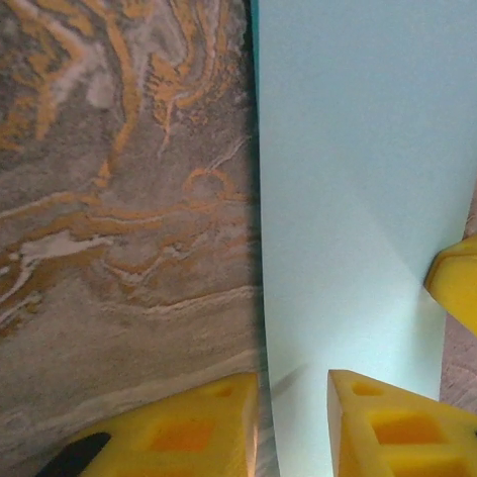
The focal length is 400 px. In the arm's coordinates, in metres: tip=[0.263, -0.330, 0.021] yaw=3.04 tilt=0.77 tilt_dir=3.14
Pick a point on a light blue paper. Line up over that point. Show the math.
Light blue paper: pixel (377, 90)
Going straight down, the gripper lands at: (273, 379)
Error right in the picture ≈ 0.031 m
Error up in the picture ≈ 0.065 m
Picture right, in the arm's axes = (cos(yaw), sin(yaw)) = (cos(3.04), sin(3.04)) = (-0.995, 0.101)
Picture up, in the arm's axes = (-sin(yaw), cos(yaw)) = (-0.101, -0.995)
Move = error right · picture right + error up · picture up = 0.031 · (-0.995, 0.101) + 0.065 · (-0.101, -0.995) = (-0.037, -0.062) m
Goal = tip + move = (0.263, -0.330) + (-0.037, -0.062) = (0.226, -0.392) m
Distance to move = √((-0.037)² + (-0.062)²) = 0.072 m
Lined up before moving (within 0.02 m)? 0.072 ≥ 0.02, so no
